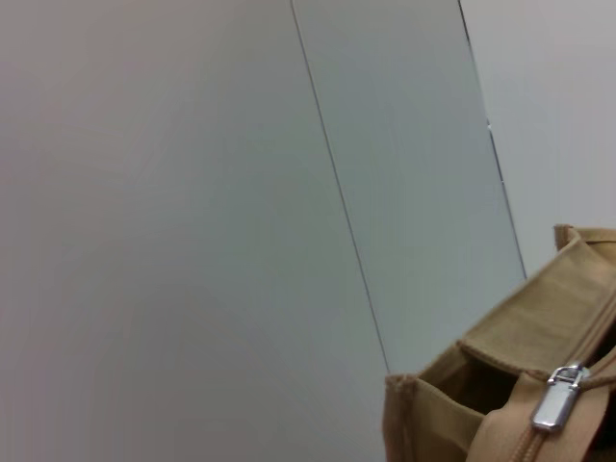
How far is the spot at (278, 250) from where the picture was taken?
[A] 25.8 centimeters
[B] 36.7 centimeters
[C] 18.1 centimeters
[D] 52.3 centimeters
[D]
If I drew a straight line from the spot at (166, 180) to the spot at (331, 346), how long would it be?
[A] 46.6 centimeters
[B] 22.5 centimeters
[B]
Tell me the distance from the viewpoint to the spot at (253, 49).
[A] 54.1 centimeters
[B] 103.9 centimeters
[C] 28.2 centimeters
[A]
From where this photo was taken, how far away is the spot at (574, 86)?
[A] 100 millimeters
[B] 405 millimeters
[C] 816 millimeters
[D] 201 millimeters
[C]
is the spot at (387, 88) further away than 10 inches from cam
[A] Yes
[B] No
[A]
